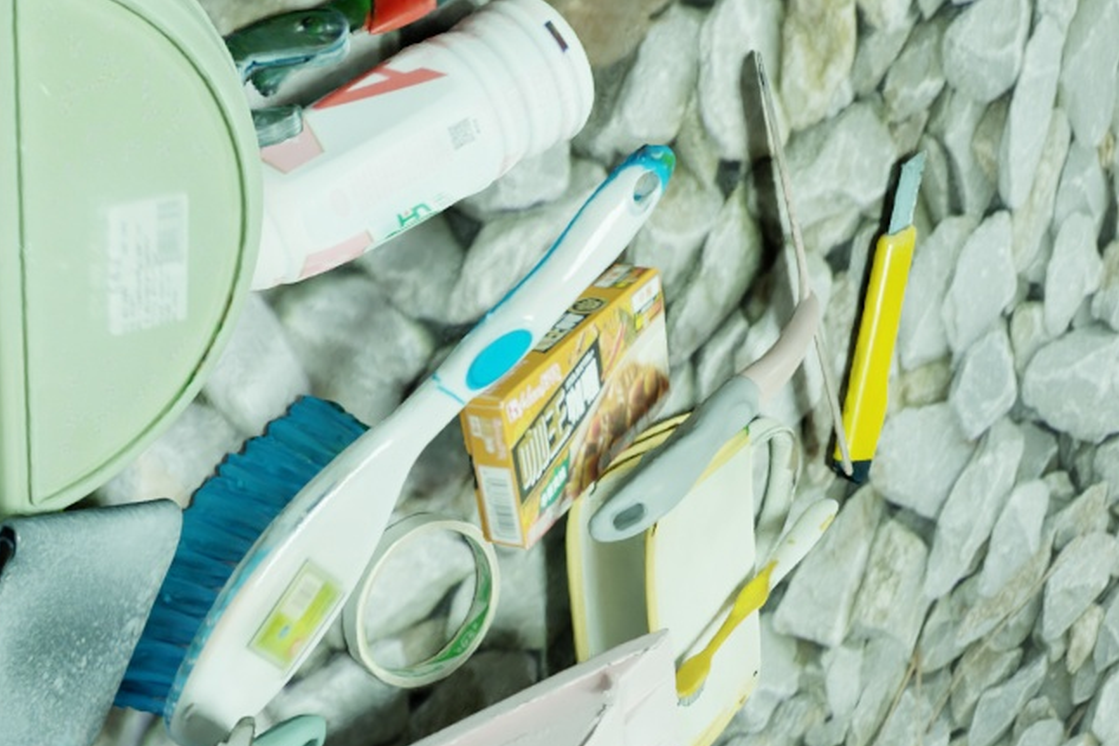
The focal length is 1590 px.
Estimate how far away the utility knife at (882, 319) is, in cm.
90.5
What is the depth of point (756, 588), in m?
0.82
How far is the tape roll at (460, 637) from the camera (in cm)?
76.4
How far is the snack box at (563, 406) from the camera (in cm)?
74.2
